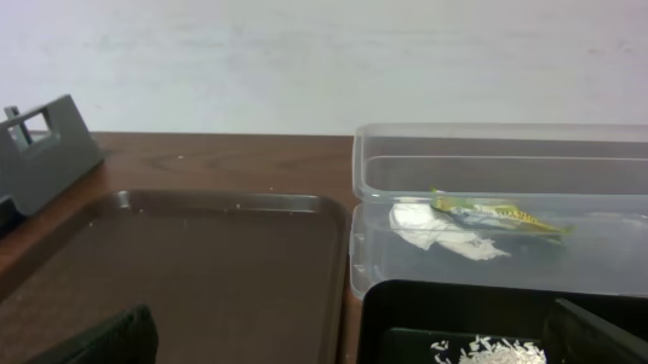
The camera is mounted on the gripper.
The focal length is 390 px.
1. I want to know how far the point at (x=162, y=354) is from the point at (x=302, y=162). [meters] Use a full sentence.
Between the point at (x=162, y=354) and the point at (x=302, y=162), the distance is 0.313 m.
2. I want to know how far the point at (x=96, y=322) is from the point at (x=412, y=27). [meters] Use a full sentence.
Between the point at (x=96, y=322) and the point at (x=412, y=27), the distance is 0.490 m.
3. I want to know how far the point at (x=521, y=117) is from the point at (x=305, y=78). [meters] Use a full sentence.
Between the point at (x=521, y=117) and the point at (x=305, y=78), the distance is 0.324 m.
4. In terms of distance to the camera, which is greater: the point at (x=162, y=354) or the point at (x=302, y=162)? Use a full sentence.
Ranking the point at (x=162, y=354) and the point at (x=302, y=162) by depth, the farther comes out as the point at (x=302, y=162).
